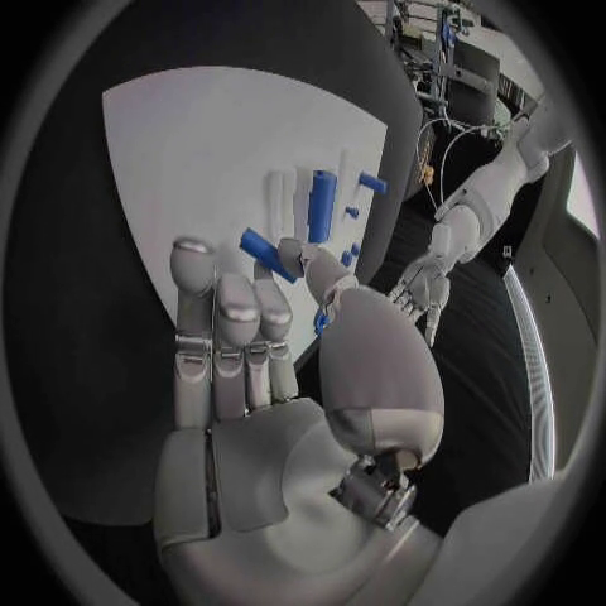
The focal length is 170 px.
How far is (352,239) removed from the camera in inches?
12.80

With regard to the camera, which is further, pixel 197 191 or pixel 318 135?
pixel 318 135

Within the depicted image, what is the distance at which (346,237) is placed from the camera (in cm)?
29.9

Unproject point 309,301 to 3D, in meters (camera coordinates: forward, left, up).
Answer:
(0.300, -0.022, 0.001)

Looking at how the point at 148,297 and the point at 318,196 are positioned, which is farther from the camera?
the point at 318,196

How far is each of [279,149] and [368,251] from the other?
1.361ft

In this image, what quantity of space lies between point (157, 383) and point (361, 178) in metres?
0.346

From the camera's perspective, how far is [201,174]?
0.092 metres

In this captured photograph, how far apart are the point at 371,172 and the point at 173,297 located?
1.110 feet

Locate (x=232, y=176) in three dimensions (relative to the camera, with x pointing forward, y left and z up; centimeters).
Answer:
(11.0, 4.9, 7.6)

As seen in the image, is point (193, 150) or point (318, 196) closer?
point (193, 150)

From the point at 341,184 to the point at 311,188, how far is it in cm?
6.0

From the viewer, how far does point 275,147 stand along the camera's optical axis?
0.121 metres

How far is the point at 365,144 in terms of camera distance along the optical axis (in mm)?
208

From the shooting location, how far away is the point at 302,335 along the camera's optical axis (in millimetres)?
348

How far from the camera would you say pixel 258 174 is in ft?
0.407

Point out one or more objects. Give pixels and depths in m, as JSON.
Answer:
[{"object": "long block", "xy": [322, 206], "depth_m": 0.162}]

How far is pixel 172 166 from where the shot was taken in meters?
0.075
